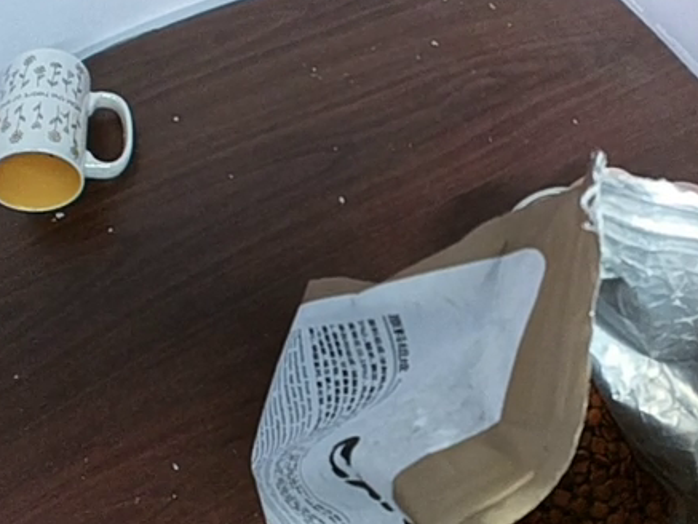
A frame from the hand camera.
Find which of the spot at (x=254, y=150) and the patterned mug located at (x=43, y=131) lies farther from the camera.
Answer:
spot at (x=254, y=150)
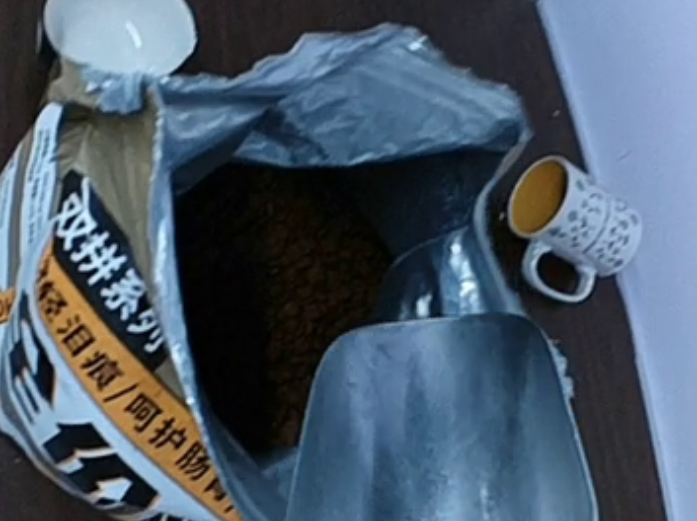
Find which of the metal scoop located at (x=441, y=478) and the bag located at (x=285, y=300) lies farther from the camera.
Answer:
bag
